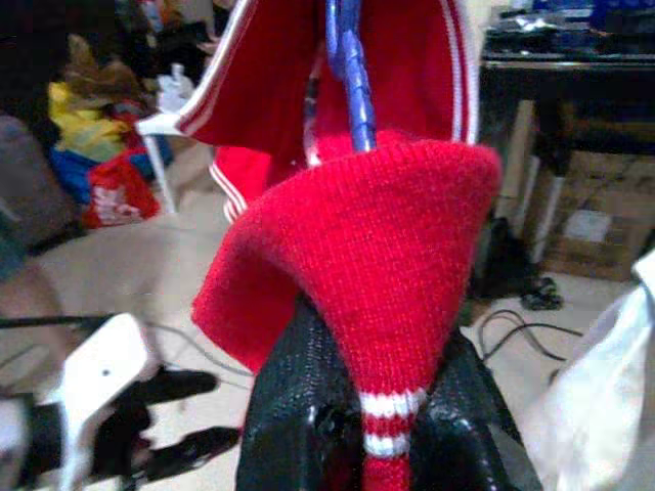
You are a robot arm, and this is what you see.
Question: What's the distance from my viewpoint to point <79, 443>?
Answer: 9.6 inches

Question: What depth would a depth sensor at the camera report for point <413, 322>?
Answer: 2.3 inches

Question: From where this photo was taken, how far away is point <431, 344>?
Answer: 2.4 inches

